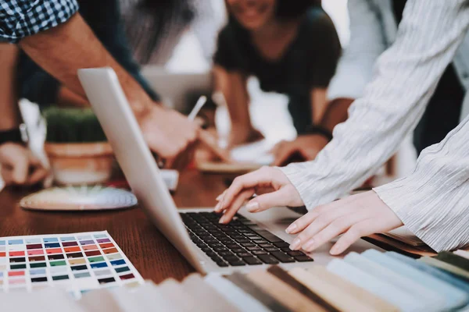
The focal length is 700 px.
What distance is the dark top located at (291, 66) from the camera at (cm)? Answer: approx. 223.1 cm
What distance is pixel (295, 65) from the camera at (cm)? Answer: approx. 222.2 cm
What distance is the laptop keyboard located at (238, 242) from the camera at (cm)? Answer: approx. 75.3 cm
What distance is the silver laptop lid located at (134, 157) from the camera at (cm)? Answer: approx. 72.2 cm
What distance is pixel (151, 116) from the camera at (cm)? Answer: approx. 113.9 cm
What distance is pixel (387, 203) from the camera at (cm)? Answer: approx. 75.1 cm
